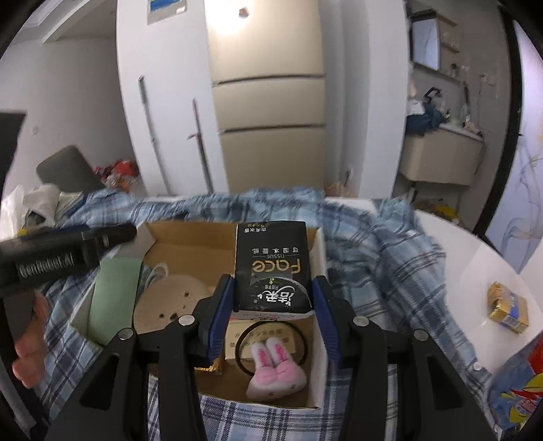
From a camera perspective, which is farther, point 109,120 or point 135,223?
point 109,120

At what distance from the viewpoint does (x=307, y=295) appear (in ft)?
0.36

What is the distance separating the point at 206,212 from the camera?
0.31 metres

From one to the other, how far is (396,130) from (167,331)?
1288mm

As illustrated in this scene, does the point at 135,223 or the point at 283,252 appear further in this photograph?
the point at 135,223

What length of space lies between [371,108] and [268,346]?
1.16m

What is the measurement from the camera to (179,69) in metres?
1.12

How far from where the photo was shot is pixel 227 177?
110.7 centimetres

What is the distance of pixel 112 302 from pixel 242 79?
3.189 feet

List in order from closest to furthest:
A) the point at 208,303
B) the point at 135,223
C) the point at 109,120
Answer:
the point at 208,303
the point at 135,223
the point at 109,120

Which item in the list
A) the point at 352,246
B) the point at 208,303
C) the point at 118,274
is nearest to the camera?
the point at 208,303

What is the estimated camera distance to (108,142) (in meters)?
2.24

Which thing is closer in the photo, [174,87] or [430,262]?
[430,262]

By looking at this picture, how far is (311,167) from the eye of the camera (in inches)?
41.53

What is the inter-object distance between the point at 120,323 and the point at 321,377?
0.574ft

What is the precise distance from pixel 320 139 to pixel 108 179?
2.54 m

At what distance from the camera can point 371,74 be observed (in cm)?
80.2

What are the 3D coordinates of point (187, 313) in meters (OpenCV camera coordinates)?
(-0.070, 0.077, 0.156)

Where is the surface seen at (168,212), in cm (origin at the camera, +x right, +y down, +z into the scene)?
(-17.2, -1.4, 32.7)

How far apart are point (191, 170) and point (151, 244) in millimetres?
1491

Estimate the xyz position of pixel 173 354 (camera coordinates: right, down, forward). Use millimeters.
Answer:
(-33, 44, 55)

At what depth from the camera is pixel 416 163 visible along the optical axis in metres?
1.06

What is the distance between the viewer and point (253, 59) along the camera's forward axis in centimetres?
74.1
